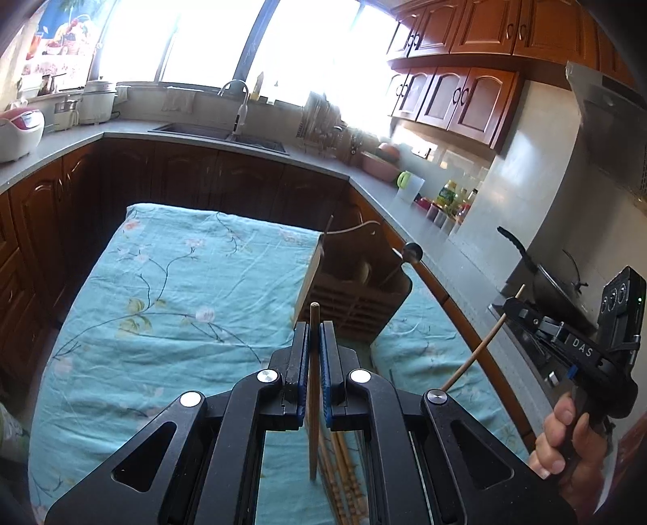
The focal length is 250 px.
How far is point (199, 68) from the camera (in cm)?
127.0
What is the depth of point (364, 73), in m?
1.533
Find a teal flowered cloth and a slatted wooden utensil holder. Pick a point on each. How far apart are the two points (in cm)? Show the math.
Teal flowered cloth: at (187, 299), depth ~ 35.1 cm
Slatted wooden utensil holder: at (351, 261), depth ~ 37.1 cm
Offset across the image ~ 25.9 cm
Depth offset = 37.1 - 35.1 = 2.0 cm
Total distance = sqrt(offset across the image**2 + depth offset**2) = sqrt(25.9**2 + 2.0**2) = 26.0 cm
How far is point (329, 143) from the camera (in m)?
1.520
